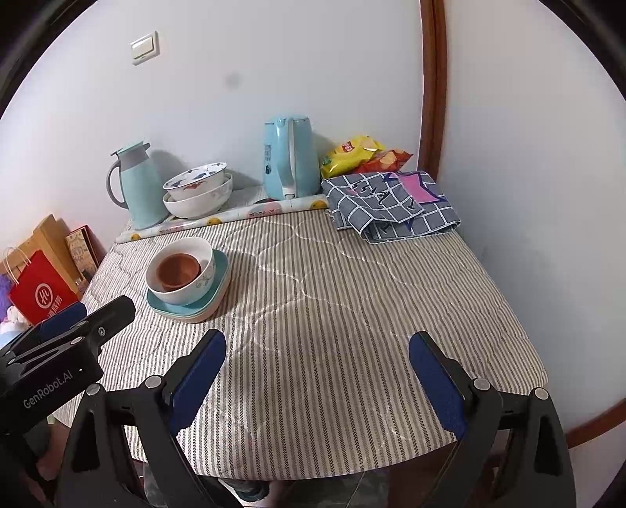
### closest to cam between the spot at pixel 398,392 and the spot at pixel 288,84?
spot at pixel 398,392

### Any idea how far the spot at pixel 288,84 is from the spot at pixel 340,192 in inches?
14.2

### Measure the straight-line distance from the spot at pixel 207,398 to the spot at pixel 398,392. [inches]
9.3

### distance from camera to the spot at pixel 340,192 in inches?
18.5

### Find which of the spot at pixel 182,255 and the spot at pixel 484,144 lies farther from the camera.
spot at pixel 484,144

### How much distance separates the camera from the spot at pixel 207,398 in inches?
9.8

